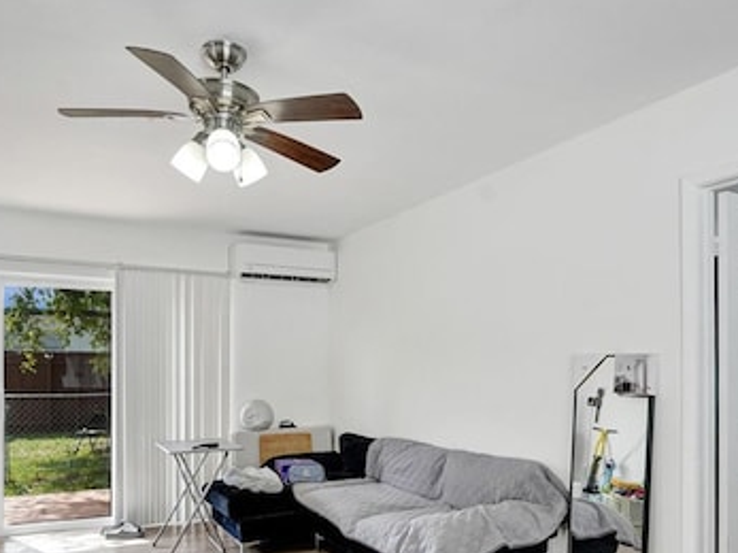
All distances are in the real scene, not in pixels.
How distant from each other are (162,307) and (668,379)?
12.6 ft

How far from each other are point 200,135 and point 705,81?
210 cm

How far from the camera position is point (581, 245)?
326cm

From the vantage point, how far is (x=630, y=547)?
9.07 feet

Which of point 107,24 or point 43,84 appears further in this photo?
point 43,84

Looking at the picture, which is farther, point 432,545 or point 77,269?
point 77,269

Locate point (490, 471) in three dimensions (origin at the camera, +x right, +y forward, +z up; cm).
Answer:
(70, 348, -113)

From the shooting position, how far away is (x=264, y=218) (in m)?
4.98

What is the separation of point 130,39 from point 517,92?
1593mm

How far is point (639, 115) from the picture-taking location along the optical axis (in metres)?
3.02

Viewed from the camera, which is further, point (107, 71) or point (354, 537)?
point (354, 537)

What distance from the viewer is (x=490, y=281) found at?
3.88m

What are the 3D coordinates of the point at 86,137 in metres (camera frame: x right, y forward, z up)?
(-1.46, 3.20, 0.70)

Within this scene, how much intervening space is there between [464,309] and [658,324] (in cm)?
143

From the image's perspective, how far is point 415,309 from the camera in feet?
15.1

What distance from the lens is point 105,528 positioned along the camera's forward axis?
4.57m

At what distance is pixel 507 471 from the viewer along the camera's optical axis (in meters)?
3.36

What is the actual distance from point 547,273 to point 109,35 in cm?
240

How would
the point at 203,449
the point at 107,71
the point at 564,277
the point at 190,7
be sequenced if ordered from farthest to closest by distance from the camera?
the point at 203,449
the point at 564,277
the point at 107,71
the point at 190,7

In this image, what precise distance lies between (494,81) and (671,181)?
0.92 metres

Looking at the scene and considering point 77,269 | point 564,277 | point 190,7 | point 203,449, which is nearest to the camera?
point 190,7

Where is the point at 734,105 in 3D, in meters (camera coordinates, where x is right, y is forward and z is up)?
(1.47, 2.63, 0.67)

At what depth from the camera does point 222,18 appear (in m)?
2.17
